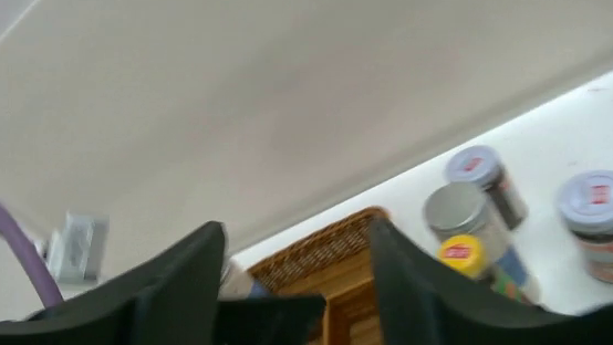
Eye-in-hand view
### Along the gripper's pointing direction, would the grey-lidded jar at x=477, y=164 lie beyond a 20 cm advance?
Yes.

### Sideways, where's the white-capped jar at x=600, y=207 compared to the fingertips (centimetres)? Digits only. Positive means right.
25.1

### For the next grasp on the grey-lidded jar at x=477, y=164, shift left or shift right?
right

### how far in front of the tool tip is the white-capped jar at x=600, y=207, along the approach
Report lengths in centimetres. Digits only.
13.0

